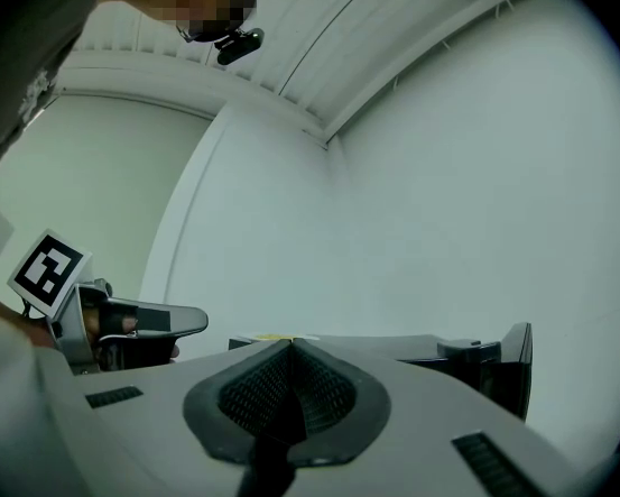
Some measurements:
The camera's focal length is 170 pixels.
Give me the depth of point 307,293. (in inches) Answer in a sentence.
The z-distance from the camera to point 307,293 is 34.5 in.
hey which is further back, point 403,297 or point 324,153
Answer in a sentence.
Of point 403,297 and point 324,153, the one with the larger depth is point 324,153.
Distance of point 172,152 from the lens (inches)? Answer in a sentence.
In this image, the depth of point 172,152 is roughly 33.4 in.
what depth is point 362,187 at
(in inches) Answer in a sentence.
From the viewpoint of this photo, point 362,187 is 45.9 in away.
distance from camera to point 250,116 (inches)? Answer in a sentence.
Along the camera's viewing axis, point 250,116 is 43.7 in out.
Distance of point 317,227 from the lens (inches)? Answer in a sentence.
From the viewpoint of this photo, point 317,227 is 43.0 in away.
